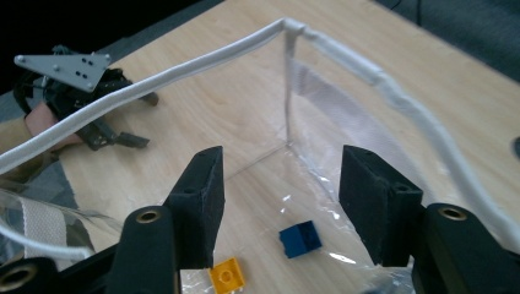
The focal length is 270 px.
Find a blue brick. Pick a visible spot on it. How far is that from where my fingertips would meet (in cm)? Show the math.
Where the fingertips would meet: pixel (280, 162), depth: about 11.2 cm
Blue brick: pixel (301, 238), depth: about 28.6 cm
Ahead = object depth - fingertip depth = 28.6 - 11.2 = 17.4 cm
Right of the fingertips: about 3.6 cm
Down from the fingertips: about 9.1 cm
Distance = sqrt(ahead^2 + right^2 + down^2) = sqrt(17.4^2 + 3.6^2 + 9.1^2) = 20.0 cm
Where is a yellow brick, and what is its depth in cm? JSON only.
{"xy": [227, 273], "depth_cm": 28.7}
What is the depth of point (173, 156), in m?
0.385
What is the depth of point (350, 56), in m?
0.167
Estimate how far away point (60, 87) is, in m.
0.311
